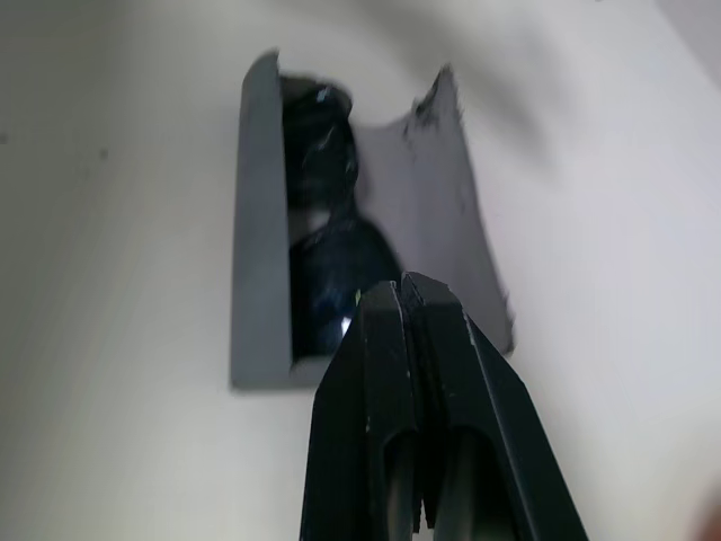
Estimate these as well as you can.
the spot at pixel x=330, y=188 / the spot at pixel x=383, y=371 distance (inches):
5.0
the spot at pixel x=465, y=329 camera depth (inches):
2.7
the spot at pixel x=311, y=143 distance to camera (inches):
7.2
which nearer the spot at pixel x=330, y=188 vs the spot at pixel x=446, y=393:
spot at pixel x=446, y=393
the spot at pixel x=384, y=319 range from camera (inches):
2.9
camera range to the spot at pixel x=383, y=371 (inches):
2.5
